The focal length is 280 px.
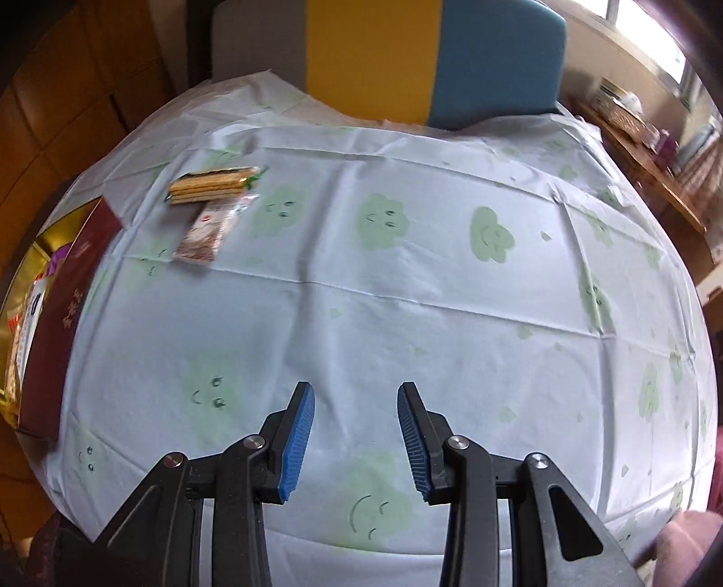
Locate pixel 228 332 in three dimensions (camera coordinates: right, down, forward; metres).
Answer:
(-0.088, 0.012, 0.179)

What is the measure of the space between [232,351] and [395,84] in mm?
803

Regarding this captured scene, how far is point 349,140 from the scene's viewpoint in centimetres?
28.1

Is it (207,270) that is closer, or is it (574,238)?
(207,270)

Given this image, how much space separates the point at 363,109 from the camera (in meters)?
0.657

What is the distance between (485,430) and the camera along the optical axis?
0.151 metres

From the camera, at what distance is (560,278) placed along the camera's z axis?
20.1cm

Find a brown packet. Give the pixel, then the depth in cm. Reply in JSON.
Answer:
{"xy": [206, 233], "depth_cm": 20.2}

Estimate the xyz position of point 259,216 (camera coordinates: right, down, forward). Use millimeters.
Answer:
(-86, -89, 228)

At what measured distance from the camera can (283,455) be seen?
7.1 centimetres

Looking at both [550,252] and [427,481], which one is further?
[550,252]

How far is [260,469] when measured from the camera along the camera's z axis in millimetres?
67

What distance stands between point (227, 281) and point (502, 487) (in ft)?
0.691

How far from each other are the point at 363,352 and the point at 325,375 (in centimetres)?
2.8

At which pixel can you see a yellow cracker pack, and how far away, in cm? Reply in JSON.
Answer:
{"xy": [213, 185], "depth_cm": 21.3}

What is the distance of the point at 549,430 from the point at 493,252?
0.491ft

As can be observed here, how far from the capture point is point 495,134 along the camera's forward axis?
553 millimetres

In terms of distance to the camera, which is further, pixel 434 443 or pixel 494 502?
pixel 434 443

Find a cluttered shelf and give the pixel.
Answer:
(642, 131)

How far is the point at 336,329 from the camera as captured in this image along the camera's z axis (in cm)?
18.1
